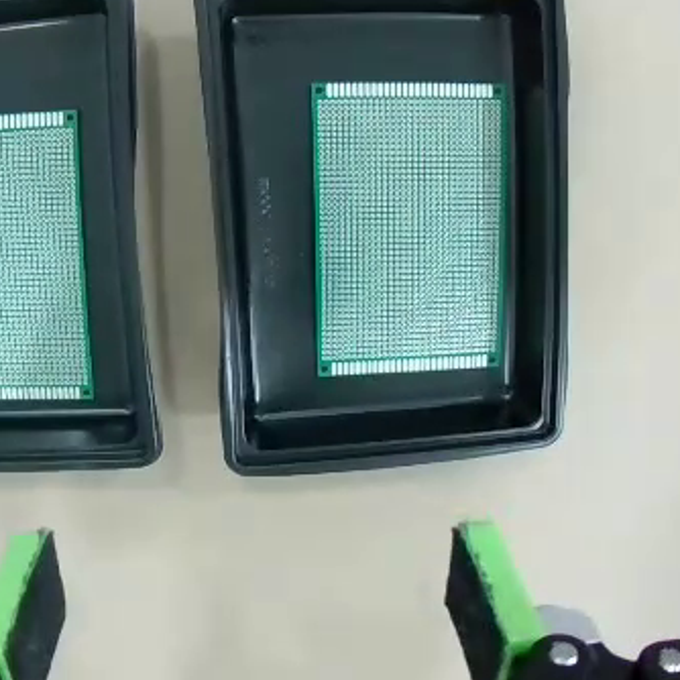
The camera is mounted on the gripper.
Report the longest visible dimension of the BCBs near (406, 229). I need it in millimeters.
120
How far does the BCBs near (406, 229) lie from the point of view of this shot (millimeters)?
294
